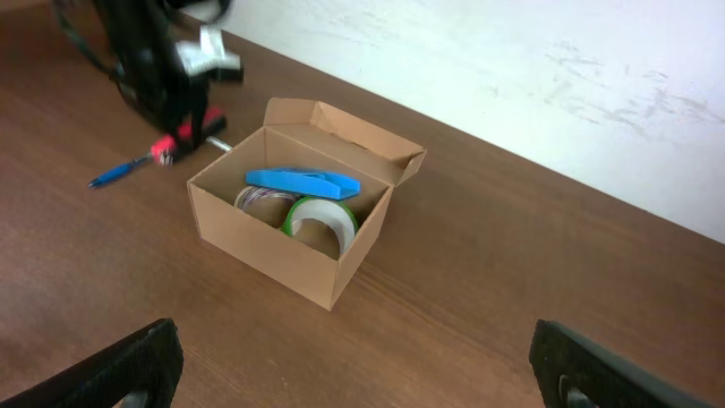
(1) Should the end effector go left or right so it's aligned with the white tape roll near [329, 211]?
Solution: left
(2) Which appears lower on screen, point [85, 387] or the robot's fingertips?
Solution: point [85, 387]
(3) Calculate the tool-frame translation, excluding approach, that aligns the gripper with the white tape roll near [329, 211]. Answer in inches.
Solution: left 1.6 inches, then down 5.1 inches
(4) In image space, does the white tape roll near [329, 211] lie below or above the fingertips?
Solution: above
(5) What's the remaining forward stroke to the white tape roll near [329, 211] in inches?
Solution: ~13.5 inches
